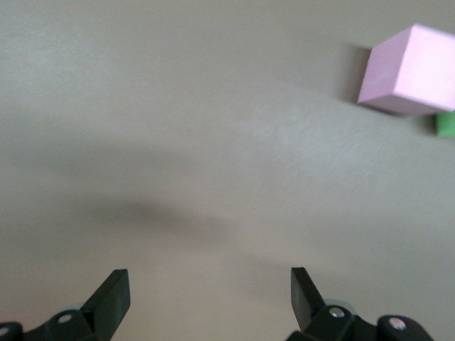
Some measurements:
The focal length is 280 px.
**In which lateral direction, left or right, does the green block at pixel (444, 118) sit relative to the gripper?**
right

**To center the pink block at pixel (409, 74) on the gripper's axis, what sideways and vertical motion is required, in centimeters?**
right by 17.2cm, up by 13.6cm

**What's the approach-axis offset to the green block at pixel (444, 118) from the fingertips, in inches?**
5.6in

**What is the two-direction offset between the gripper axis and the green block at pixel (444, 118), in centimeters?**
right by 24.7cm, up by 10.1cm

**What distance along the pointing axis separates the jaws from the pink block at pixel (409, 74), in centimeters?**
9.2cm

